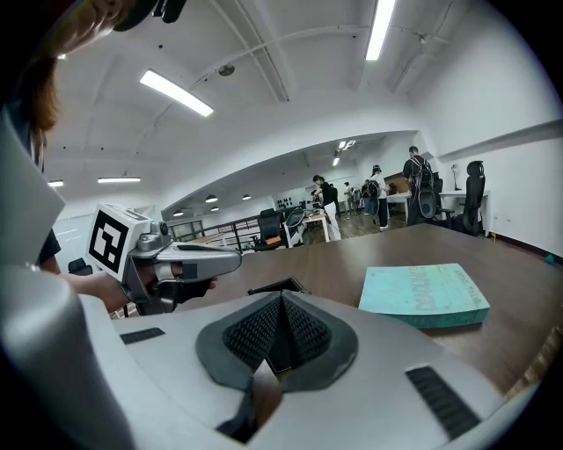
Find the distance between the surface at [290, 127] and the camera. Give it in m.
2.434

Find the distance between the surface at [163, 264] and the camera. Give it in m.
0.115

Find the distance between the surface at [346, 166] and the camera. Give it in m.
5.453

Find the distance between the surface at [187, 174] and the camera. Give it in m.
3.245

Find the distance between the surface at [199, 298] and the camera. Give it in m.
0.411

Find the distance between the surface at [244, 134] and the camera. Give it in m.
2.666

